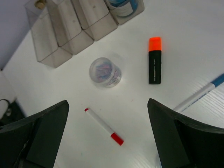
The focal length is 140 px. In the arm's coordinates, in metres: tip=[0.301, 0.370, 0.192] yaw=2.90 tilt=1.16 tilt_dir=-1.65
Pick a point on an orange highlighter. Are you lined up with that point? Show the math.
Orange highlighter: at (155, 60)
Where the gripper would land if lowered straight down: (138, 111)
Offset right in the image ≈ 0.045 m
Offset up in the image ≈ 0.102 m
Image right, in the arm's axes = (cos(yaw), sin(yaw)) = (cos(2.90), sin(2.90)) = (-0.971, 0.239)
Image up, in the arm's axes = (-sin(yaw), cos(yaw)) = (-0.239, -0.971)
Move = offset right · image right + offset up · image up = 0.045 · (-0.971, 0.239) + 0.102 · (-0.239, -0.971) = (-0.068, -0.088) m
Goal = tip + move = (0.301, 0.370) + (-0.068, -0.088) = (0.233, 0.282) m
Distance to move = √((-0.068)² + (-0.088)²) = 0.111 m
Lined up (within 0.02 m)? 0.111 ≥ 0.02, so no
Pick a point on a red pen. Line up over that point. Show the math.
Red pen: at (103, 126)
Where the gripper would land if lowered straight down: (138, 111)
Offset right in the image ≈ -0.085 m
Offset up in the image ≈ -0.030 m
Image right, in the arm's axes = (cos(yaw), sin(yaw)) = (cos(2.90), sin(2.90)) = (-0.971, 0.239)
Image up, in the arm's axes = (-sin(yaw), cos(yaw)) = (-0.239, -0.971)
Move = offset right · image right + offset up · image up = -0.085 · (-0.971, 0.239) + (-0.030) · (-0.239, -0.971) = (0.090, 0.009) m
Goal = tip + move = (0.301, 0.370) + (0.090, 0.009) = (0.391, 0.379) m
Distance to move = √(0.090² + 0.009²) = 0.090 m
Already lined up (within 0.02 m)? 0.090 ≥ 0.02, so no
